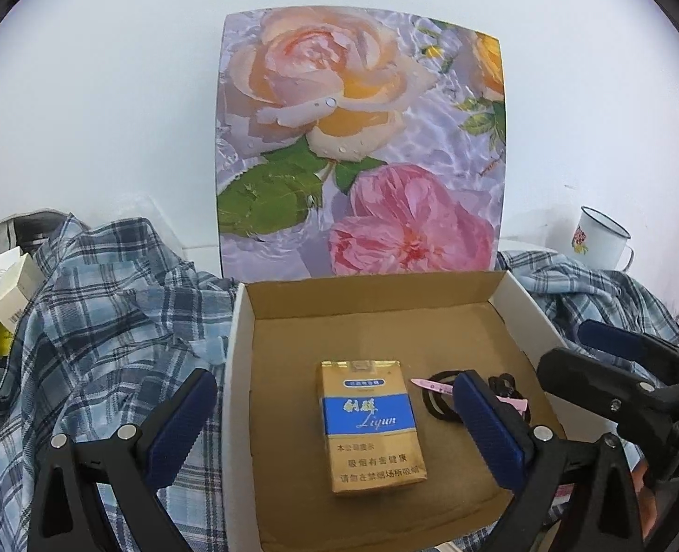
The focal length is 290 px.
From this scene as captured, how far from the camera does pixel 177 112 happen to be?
0.254 metres

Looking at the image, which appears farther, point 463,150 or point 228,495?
point 463,150

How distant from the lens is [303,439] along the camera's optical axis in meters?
0.152

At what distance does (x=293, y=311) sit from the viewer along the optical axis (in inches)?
8.81

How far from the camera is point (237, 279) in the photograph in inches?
10.79

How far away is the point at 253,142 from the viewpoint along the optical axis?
0.768 ft

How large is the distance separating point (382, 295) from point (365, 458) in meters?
0.132

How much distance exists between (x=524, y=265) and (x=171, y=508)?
41.7 cm

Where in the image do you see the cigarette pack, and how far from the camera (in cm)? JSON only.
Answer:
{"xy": [372, 424], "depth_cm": 14.6}

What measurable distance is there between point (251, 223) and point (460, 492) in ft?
0.899

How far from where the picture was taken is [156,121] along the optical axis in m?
0.253

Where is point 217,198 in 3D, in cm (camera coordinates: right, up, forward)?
(-11.6, 7.5, 24.8)

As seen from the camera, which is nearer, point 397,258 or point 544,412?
point 544,412

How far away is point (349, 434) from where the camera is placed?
0.140 m

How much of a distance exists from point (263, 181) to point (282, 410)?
19.4cm

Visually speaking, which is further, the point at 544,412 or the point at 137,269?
the point at 137,269

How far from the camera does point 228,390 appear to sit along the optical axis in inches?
5.24

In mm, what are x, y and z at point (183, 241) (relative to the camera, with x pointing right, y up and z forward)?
(-214, 50, 350)
